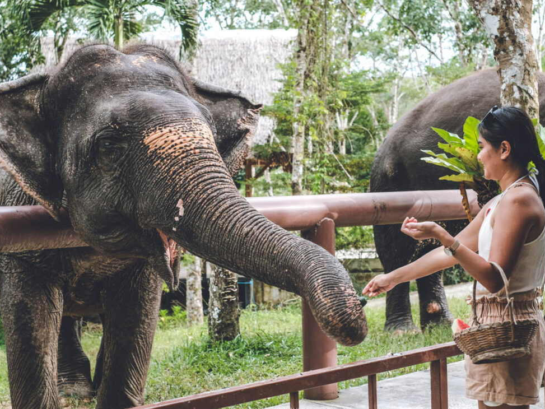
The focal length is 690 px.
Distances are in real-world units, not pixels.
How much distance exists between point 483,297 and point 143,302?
1.72 meters

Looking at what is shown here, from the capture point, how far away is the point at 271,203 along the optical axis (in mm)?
3151

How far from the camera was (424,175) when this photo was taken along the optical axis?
6.48 metres

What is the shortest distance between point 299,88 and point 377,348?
3.59 meters

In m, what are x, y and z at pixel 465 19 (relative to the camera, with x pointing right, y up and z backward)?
(4.12, 3.95, -14.63)

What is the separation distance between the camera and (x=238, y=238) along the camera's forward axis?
2.38 meters

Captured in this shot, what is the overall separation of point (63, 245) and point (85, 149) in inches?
15.9

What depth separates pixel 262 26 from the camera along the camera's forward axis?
1048 inches

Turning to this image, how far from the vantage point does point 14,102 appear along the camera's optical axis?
3002mm

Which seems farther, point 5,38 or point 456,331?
point 5,38

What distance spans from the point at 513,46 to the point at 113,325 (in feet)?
9.31

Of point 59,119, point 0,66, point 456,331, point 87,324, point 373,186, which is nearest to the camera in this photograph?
point 456,331

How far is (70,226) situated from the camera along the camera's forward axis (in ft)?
9.49

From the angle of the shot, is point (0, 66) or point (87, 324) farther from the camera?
point (0, 66)

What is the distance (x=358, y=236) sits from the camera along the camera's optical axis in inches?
459

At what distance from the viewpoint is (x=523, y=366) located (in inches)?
89.2

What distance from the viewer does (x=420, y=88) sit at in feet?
90.7

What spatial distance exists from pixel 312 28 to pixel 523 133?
6.10 m

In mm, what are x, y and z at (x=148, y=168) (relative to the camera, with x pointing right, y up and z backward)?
(-482, 138, -2696)

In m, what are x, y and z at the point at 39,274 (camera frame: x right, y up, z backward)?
(-1.05, -0.31, -3.13)

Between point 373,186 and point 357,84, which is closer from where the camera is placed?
point 373,186

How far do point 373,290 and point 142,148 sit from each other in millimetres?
1092

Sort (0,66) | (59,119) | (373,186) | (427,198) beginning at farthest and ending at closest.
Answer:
(0,66), (373,186), (427,198), (59,119)
